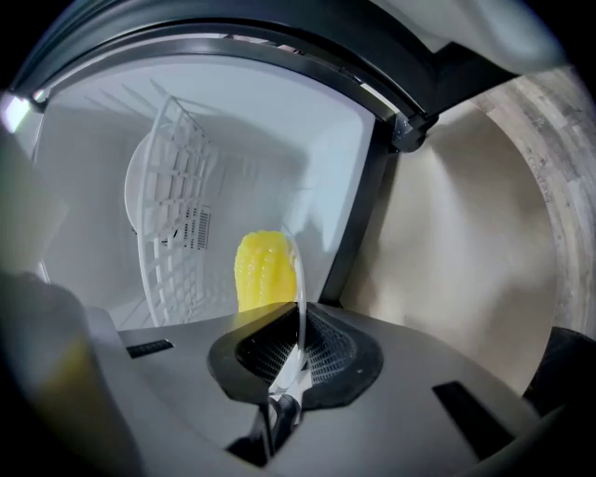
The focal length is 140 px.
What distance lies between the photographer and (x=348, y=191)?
0.307ft

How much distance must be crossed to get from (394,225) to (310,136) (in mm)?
118

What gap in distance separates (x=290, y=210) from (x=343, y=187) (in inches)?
5.35

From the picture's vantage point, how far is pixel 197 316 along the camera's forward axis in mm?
238

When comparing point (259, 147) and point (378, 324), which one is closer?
point (378, 324)

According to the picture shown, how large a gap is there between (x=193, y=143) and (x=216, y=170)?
93 millimetres

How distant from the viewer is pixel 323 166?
0.410ft

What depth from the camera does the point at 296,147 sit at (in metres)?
0.159

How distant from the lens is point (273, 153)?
19.4 centimetres

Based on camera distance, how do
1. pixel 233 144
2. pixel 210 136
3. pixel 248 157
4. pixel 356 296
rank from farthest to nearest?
pixel 248 157, pixel 233 144, pixel 210 136, pixel 356 296

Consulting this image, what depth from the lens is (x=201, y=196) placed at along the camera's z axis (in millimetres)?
224

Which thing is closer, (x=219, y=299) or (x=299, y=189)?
(x=299, y=189)

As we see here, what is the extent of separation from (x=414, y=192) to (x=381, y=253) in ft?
0.189

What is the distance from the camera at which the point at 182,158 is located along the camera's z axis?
0.127 metres

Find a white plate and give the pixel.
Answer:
(301, 279)

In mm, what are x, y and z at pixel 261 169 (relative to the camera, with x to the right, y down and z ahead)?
(-73, -126, 248)

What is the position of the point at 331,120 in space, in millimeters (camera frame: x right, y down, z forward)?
(25, -92, 93)

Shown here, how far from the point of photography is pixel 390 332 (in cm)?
6.1
